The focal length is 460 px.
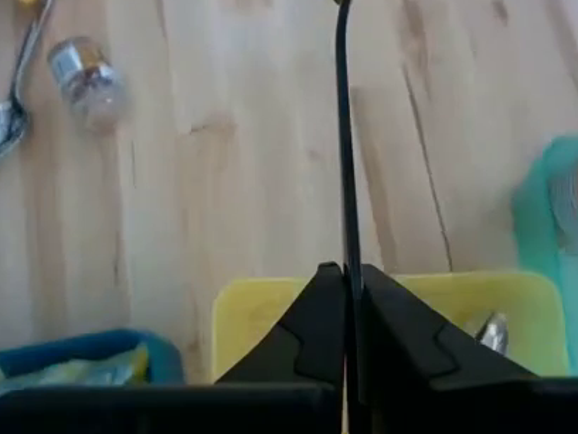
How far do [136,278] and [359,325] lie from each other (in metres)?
0.268

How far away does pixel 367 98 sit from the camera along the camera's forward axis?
0.338m

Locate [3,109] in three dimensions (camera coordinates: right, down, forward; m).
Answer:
(-0.214, -0.081, 0.355)

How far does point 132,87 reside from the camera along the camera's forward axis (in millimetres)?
359

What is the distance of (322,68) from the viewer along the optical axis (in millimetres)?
346

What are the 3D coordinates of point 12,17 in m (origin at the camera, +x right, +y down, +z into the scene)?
(-0.225, -0.162, 0.383)

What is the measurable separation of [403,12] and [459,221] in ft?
0.553

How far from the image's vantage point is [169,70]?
359 mm

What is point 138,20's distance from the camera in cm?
37.1

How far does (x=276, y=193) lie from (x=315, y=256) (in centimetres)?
5.2

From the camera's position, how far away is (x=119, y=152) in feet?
1.144

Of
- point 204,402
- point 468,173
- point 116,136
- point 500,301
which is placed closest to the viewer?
point 204,402

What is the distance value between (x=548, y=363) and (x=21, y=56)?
428 mm

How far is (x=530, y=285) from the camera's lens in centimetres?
24.6

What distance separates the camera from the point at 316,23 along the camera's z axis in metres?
0.355

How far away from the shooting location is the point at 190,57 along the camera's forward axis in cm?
35.9

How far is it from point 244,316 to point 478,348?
236 millimetres

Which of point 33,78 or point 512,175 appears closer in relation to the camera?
point 512,175

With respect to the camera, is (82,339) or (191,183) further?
(191,183)

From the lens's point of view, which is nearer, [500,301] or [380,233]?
[500,301]

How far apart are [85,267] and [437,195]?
0.253 meters

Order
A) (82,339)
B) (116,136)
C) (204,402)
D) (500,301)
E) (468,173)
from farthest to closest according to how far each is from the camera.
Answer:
1. (116,136)
2. (468,173)
3. (82,339)
4. (500,301)
5. (204,402)

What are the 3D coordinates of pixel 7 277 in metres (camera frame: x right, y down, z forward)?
(-0.199, 0.043, 0.338)
